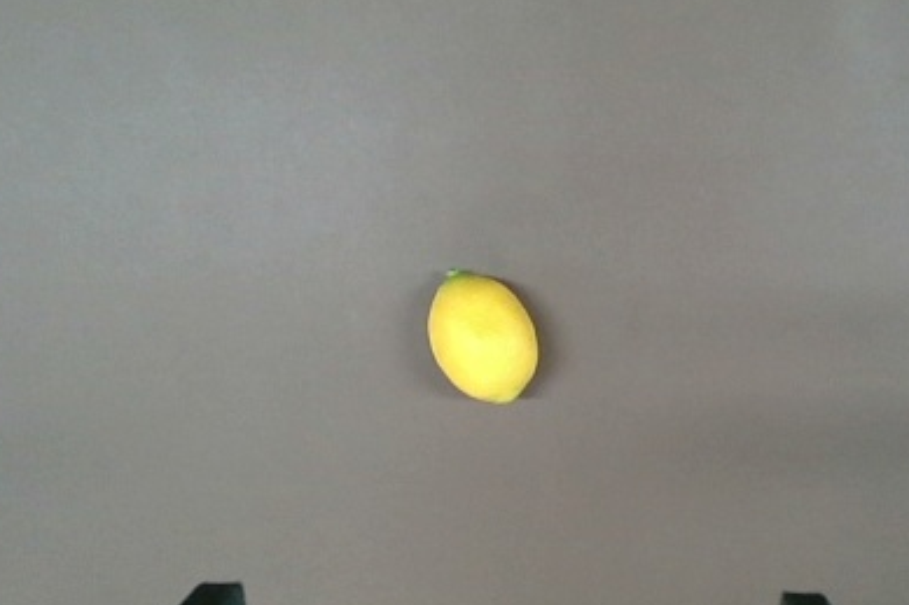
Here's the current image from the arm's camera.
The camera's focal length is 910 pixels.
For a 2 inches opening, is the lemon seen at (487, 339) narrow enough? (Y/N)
N

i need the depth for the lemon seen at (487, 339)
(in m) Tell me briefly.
The depth of the lemon seen at (487, 339) is 0.58 metres.

